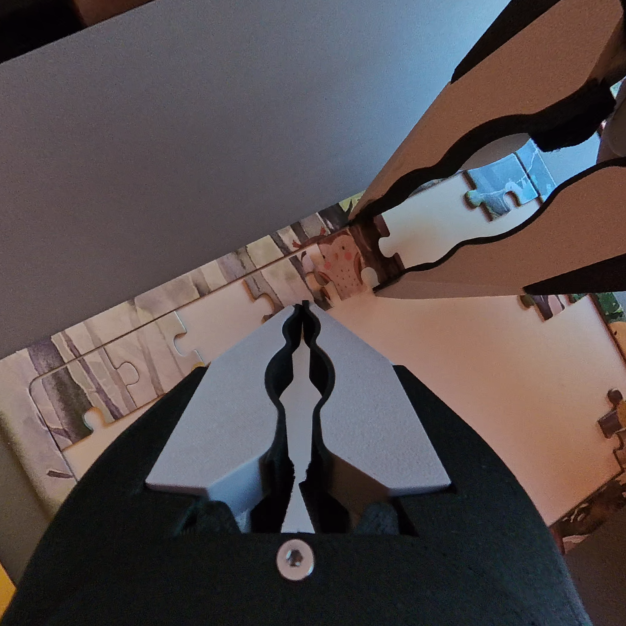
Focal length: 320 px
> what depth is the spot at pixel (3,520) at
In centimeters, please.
12 cm.
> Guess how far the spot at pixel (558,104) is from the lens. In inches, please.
4 in.
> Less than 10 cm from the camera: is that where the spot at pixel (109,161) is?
No.
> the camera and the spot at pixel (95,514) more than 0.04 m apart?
Yes.
